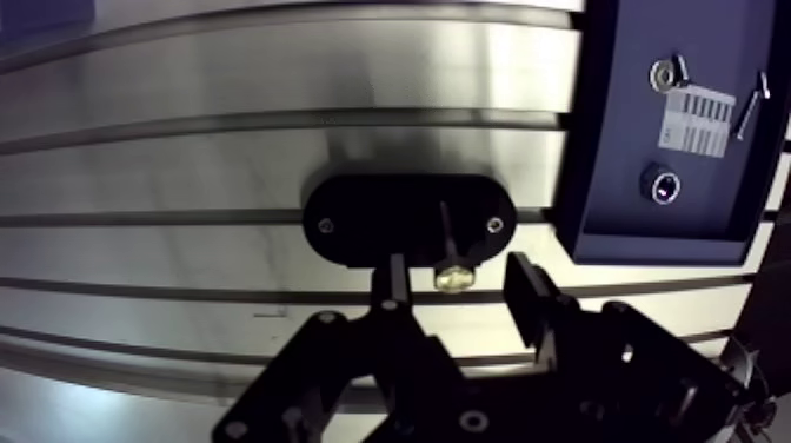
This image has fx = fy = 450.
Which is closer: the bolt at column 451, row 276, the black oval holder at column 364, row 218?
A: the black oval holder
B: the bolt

B: the bolt

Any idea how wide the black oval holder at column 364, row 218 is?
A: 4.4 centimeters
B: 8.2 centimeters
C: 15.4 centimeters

A: 4.4 centimeters

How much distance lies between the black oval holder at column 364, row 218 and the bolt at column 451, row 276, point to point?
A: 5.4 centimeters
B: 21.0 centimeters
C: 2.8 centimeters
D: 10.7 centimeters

A: 5.4 centimeters

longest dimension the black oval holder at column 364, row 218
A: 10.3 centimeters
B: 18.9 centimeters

A: 10.3 centimeters

